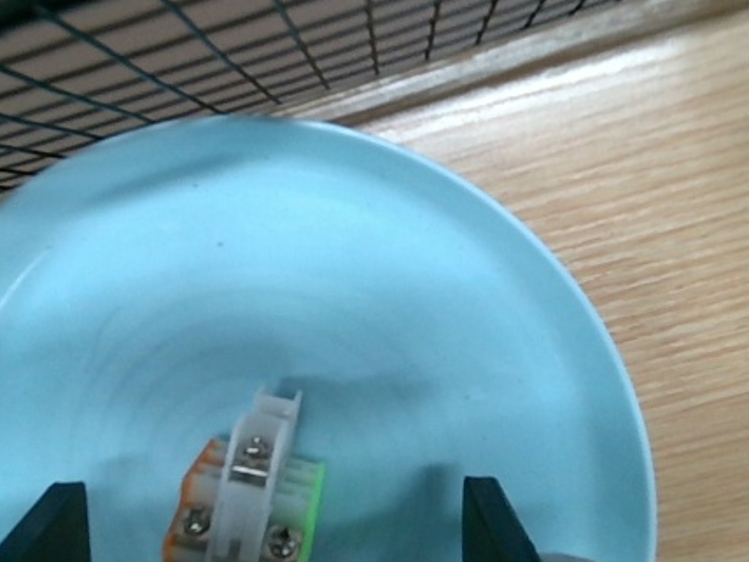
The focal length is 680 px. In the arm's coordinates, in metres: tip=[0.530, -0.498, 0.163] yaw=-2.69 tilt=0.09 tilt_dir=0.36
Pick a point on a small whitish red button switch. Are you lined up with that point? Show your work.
Small whitish red button switch: pixel (242, 524)
Going straight down, the gripper lands at: (277, 498)
Gap right in the picture ≈ -0.004 m
Gap up in the picture ≈ 0.002 m
Picture right, in the arm's axes = (cos(yaw), sin(yaw)) = (cos(-2.69), sin(-2.69)) = (-0.900, -0.436)
Picture up, in the arm's axes = (-sin(yaw), cos(yaw)) = (0.436, -0.900)
Move = gap right × picture right + gap up × picture up = -0.004 × (-0.900, -0.436) + 0.002 × (0.436, -0.900) = (0.004, 0.000) m
Goal = tip + move = (0.530, -0.498) + (0.004, 0.000) = (0.534, -0.498) m
Distance to move = √(0.004² + 0.000²) = 0.004 m
Lined up (within 0.02 m)? 0.004 < 0.02, so yes
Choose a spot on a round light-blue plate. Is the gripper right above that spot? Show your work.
Round light-blue plate: pixel (282, 289)
Going straight down, the gripper lands at: (277, 498)
Gap right in the picture ≈ -0.001 m
Gap up in the picture ≈ 0.048 m
Picture right, in the arm's axes = (cos(yaw), sin(yaw)) = (cos(-2.69), sin(-2.69)) = (-0.900, -0.436)
Picture up, in the arm's axes = (-sin(yaw), cos(yaw)) = (0.436, -0.900)
Move = gap right × picture right + gap up × picture up = -0.001 × (-0.900, -0.436) + 0.048 × (0.436, -0.900) = (0.022, -0.043) m
Goal = tip + move = (0.530, -0.498) + (0.022, -0.043) = (0.552, -0.541) m
Distance to move = √(0.022² + (-0.043)²) = 0.048 m
Lined up (within 0.02 m)? 0.048 ≥ 0.02, so no
